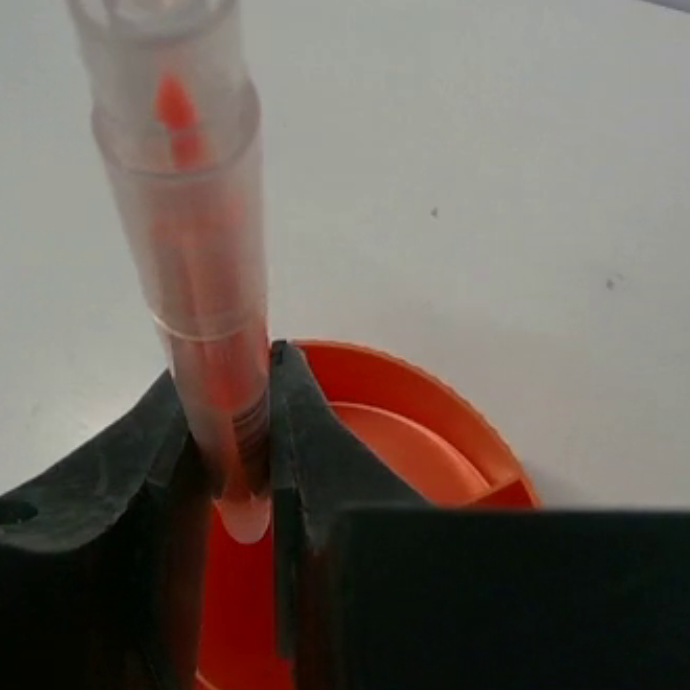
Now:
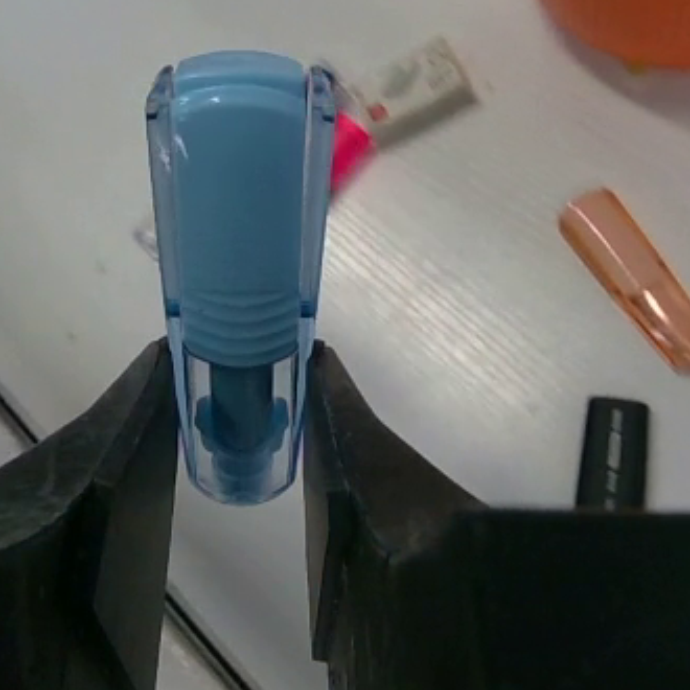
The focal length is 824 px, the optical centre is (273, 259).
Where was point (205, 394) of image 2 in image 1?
moved
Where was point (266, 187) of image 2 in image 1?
moved
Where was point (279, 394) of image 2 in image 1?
moved
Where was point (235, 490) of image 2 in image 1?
moved
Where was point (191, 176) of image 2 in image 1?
moved
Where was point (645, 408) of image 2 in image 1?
out of view
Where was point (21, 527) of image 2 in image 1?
on the gripper
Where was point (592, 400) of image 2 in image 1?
out of view
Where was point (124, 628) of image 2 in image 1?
on the gripper
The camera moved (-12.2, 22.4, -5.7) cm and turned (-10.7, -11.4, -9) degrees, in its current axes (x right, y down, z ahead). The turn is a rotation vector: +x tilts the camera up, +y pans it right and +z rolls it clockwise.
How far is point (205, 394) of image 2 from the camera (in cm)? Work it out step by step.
Match in image 1: it moved, so can't triangulate
Depth ≈ 14.2 cm
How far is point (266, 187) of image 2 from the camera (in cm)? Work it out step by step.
Match in image 1: it moved, so can't triangulate
Depth ≈ 12.0 cm
